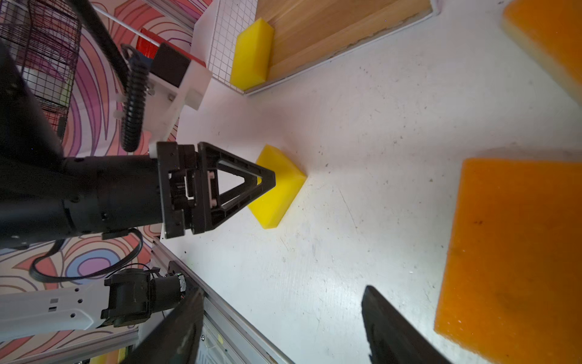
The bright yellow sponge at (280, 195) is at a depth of 26.0 cm.
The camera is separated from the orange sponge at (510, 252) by 12.0 cm.
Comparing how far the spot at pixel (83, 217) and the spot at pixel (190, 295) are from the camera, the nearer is the spot at pixel (190, 295).
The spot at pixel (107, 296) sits 34.7 cm from the camera.
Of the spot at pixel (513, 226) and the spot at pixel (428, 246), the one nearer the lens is the spot at pixel (513, 226).
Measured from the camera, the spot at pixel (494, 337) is 12.0 cm away.
